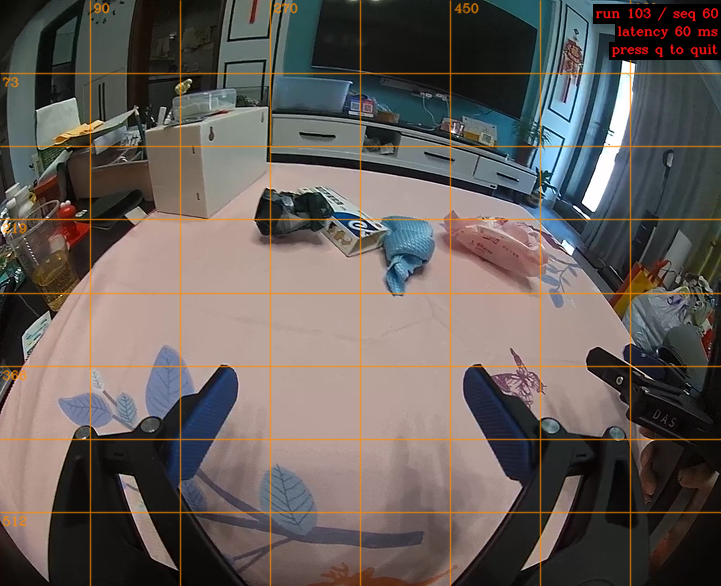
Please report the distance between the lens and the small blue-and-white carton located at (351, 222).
Roughly 0.289 m.
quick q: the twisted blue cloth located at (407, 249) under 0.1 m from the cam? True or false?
False.
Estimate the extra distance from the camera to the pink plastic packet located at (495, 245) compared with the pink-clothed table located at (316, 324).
Roughly 0.081 m.
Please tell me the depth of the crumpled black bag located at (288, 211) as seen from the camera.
Roughly 0.253 m.
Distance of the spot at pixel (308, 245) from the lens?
Roughly 0.283 m.
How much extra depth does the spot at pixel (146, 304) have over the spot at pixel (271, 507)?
Roughly 0.084 m.
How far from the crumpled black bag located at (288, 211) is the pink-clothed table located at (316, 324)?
Roughly 0.116 m.
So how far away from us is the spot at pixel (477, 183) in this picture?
Roughly 1.836 m.
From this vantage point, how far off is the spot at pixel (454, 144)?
Roughly 1.645 m.
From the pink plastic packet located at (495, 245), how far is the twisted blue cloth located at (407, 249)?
Roughly 0.121 m.
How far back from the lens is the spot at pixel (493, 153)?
Roughly 1.687 m.
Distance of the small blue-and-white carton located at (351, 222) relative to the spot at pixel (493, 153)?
Roughly 2.005 m.
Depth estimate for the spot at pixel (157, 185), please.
Roughly 0.277 m.
